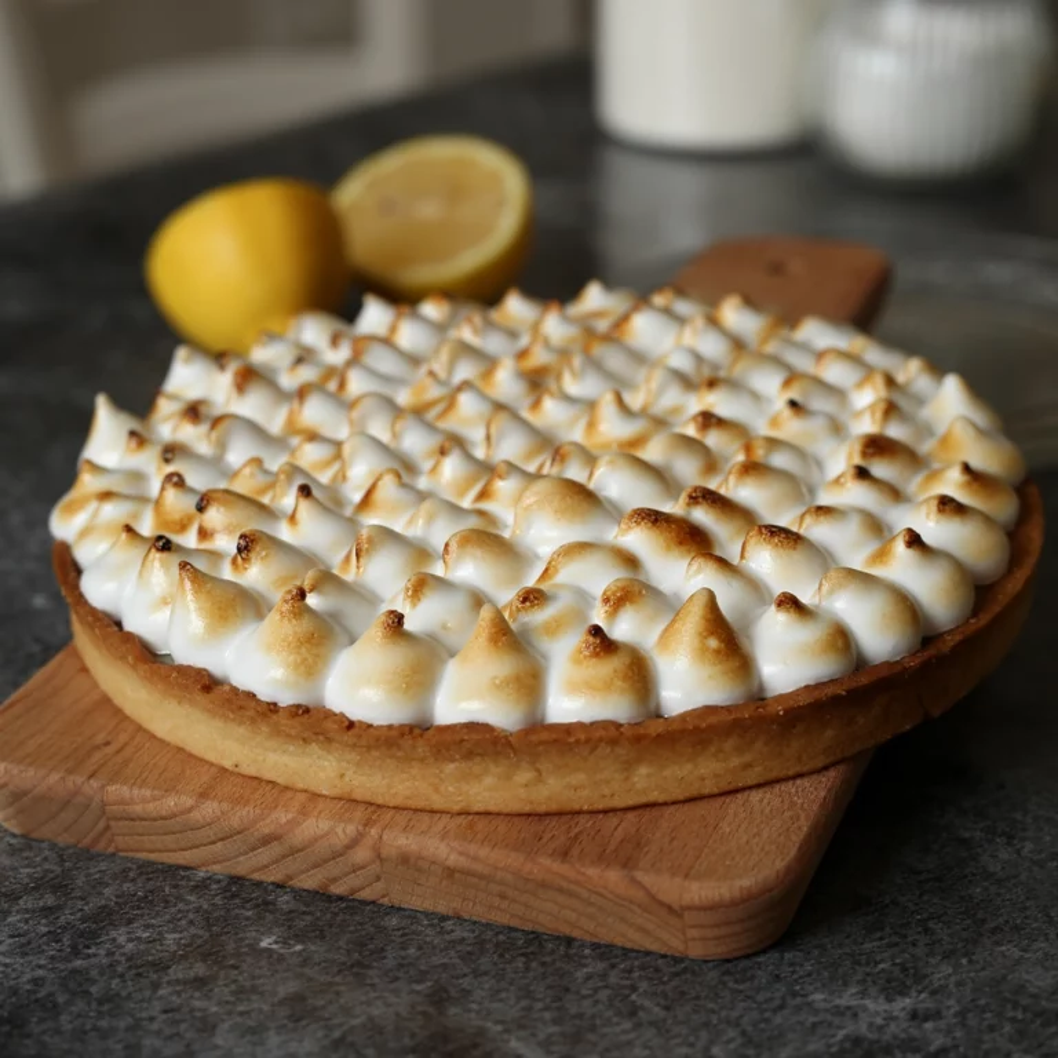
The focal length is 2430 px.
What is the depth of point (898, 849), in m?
0.56
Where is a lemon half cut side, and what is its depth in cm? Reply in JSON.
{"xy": [437, 216], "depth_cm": 85.3}
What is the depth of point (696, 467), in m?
0.61
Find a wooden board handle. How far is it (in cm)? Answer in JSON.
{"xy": [794, 276], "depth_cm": 79.1}
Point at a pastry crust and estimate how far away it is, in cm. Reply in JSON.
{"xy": [555, 750], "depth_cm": 53.3}
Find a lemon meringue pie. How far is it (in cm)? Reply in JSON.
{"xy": [546, 551], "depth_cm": 57.6}
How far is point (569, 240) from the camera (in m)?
0.93
